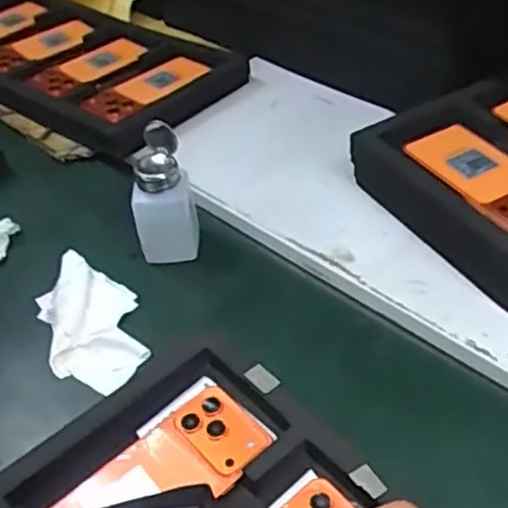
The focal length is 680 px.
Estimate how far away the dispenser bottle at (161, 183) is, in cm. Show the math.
Edge pixels: (151, 121), (187, 262)
Actual span: about 13.4 cm
Span in the image = sqrt((187 - 151)^2 + (262 - 121)^2) = 146 px
Depth = focal length * actual span / span in the image = 680 * 13.4 / 146 = 62.4 cm
